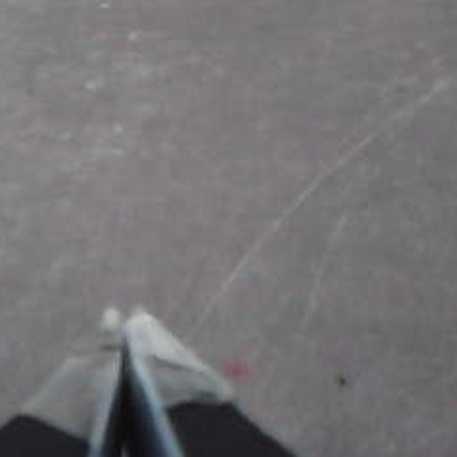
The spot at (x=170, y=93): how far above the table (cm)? roughly 0.0 centimetres
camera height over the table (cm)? roughly 22.5 centimetres
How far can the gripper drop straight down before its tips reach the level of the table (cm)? roughly 13.4 centimetres
